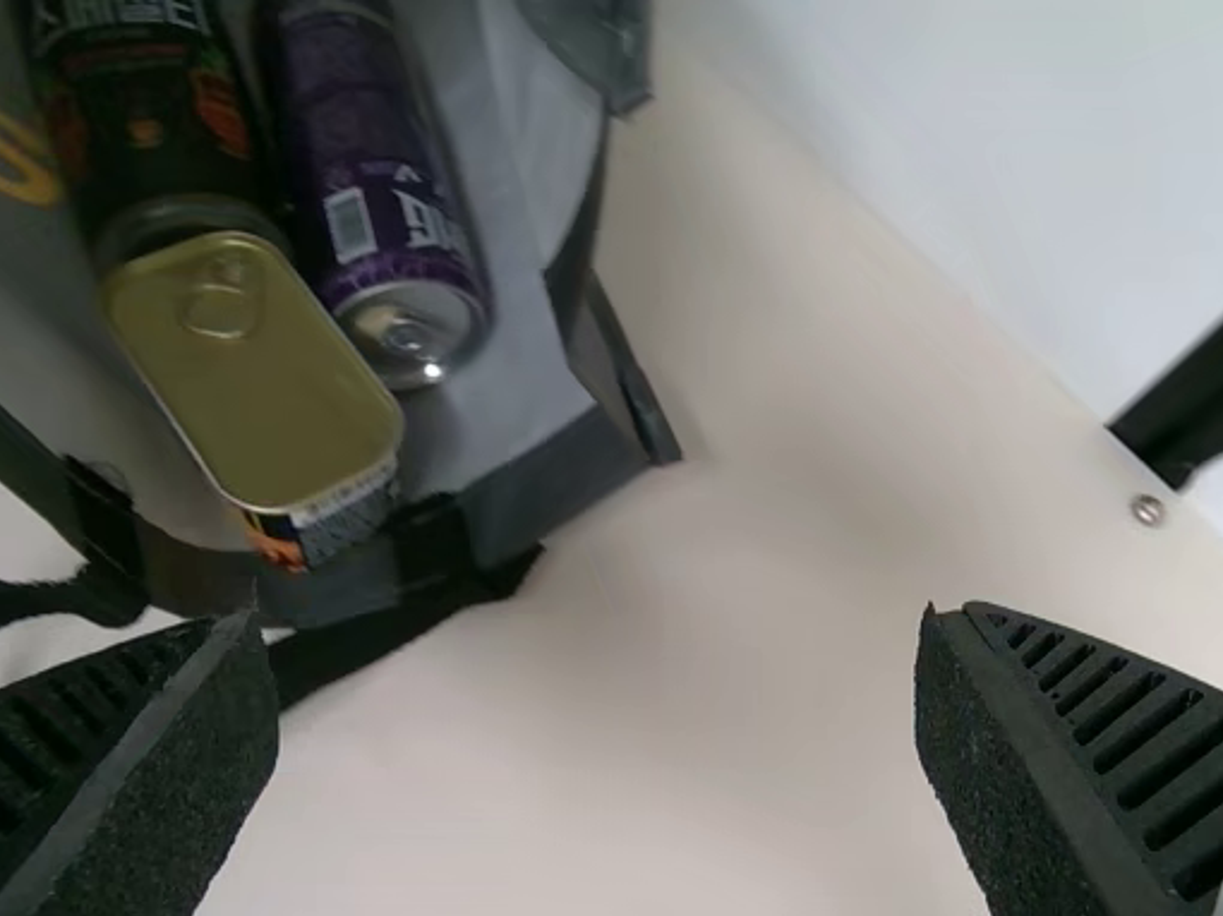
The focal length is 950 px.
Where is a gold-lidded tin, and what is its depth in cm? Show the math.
Location: (255, 387)
Opposite edges: (156, 251), (360, 515)
Size in pixels = √((360 − 156)² + (515 − 251)²) = 334 px
Actual size ≈ 10.3 cm
Depth = focal length × actual size / size in pixels = 950 × 10.3 / 334 = 29.3 cm
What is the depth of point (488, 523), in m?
0.311
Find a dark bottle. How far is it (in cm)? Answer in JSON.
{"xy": [147, 121], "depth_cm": 29.0}
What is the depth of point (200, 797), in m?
0.097
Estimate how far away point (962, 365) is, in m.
0.395
